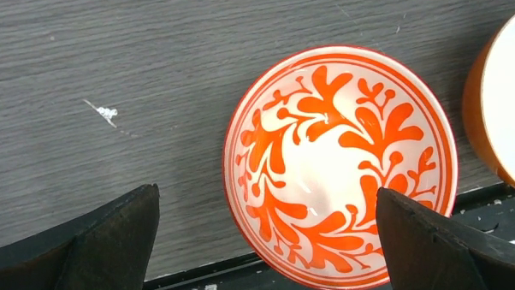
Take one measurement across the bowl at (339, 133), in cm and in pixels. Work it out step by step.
True size ≈ 11.3 cm
Edges: (256, 252), (417, 77)
Size in the image = sqrt((417 - 256)^2 + (252 - 77)^2) = 238 px
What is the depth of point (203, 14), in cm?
22.5
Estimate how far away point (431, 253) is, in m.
0.098
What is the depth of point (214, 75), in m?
0.224
